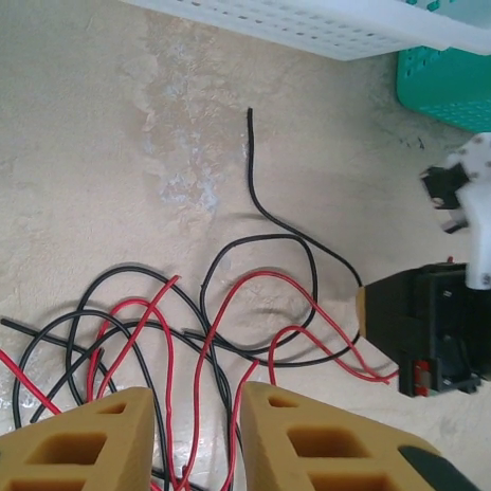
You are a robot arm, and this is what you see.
Prompt: With the camera held level facing north, which way from centre lies the teal basket at pixel (x=473, y=92), east or west?
Response: east

Prompt: To slip past the white basket at pixel (x=358, y=18) without contact, should the gripper travel along the left or right part of the frame?
Response: left

